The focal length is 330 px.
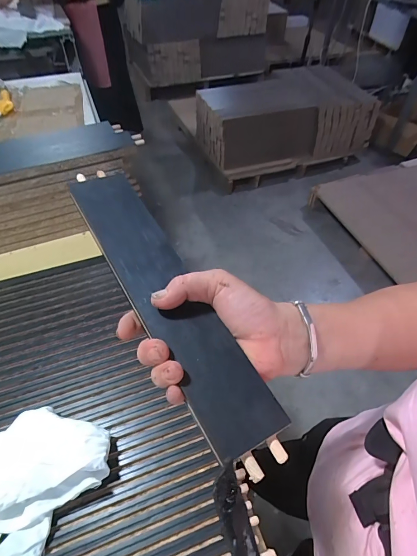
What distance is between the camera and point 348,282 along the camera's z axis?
5.749ft

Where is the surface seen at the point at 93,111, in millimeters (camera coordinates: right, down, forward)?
(-340, -479, 1064)

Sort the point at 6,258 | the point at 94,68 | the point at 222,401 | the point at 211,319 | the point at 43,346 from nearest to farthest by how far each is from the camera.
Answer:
1. the point at 222,401
2. the point at 211,319
3. the point at 43,346
4. the point at 6,258
5. the point at 94,68

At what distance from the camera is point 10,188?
0.560m

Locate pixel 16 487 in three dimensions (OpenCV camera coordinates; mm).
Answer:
(-176, 194, 279)

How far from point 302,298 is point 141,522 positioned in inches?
61.71

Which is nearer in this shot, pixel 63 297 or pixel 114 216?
pixel 114 216

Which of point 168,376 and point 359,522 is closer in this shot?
point 168,376

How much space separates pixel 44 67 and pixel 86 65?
0.393 metres

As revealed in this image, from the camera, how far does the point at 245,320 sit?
23.8 centimetres

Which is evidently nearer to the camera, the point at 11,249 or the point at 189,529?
the point at 189,529

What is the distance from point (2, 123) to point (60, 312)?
2.613 ft

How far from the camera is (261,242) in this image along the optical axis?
1978mm

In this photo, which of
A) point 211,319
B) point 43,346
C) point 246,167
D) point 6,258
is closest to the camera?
point 211,319

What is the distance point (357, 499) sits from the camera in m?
0.290

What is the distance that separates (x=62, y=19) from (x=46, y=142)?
4.293 ft

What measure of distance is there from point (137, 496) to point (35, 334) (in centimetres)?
25.2

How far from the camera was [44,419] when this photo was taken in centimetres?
32.6

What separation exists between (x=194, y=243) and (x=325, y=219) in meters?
0.788

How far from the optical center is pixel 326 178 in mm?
2564

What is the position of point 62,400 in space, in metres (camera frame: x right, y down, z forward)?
(-0.172, 0.148, 0.374)

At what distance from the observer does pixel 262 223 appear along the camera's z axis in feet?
6.753

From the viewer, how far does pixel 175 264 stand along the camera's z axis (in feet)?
0.947
